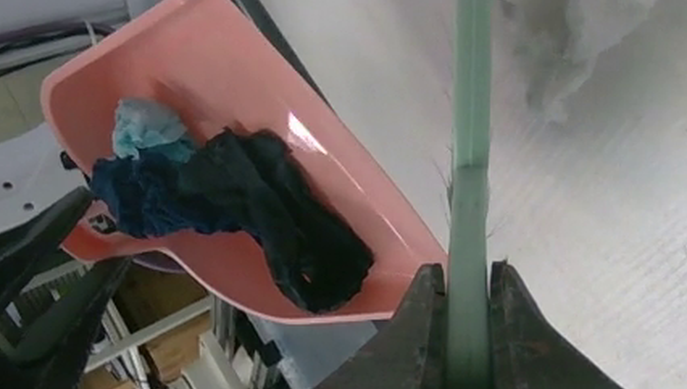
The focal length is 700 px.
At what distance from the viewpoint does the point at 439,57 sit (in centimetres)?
34.3

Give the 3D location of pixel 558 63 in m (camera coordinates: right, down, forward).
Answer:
(0.087, -0.054, 0.271)

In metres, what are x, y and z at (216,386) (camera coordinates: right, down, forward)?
(-0.197, 0.304, 1.160)

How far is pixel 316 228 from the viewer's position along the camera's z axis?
289 millimetres

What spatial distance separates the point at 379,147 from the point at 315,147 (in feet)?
0.528

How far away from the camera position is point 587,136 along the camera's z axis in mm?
273

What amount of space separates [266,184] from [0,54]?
2.177 ft

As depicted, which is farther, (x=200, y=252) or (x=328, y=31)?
(x=328, y=31)

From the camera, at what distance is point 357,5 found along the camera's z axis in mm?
394

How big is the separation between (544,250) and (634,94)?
111 mm

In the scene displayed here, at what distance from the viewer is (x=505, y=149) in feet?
1.065

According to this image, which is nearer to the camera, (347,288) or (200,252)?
(347,288)

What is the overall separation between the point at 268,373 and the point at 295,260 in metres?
0.742

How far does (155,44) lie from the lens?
11.18 inches

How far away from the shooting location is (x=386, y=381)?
0.278ft

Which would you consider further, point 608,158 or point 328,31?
point 328,31

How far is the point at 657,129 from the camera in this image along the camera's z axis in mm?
239
